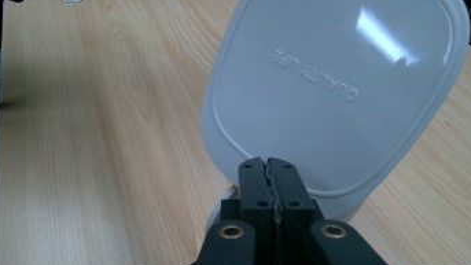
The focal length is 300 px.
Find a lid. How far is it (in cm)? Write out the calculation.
Pixel: (341, 87)
Edges: (221, 45), (430, 121)
Apparent size = sqrt((430 - 221)^2 + (121 - 45)^2) = 222 px
Actual size ≈ 9.3 cm
Distance from the camera = focal length * actual size / apparent size = 300 * 9.3 / 222 = 12.6 cm
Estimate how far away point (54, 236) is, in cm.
20.6
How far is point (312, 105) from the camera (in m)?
0.120
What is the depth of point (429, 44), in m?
0.094
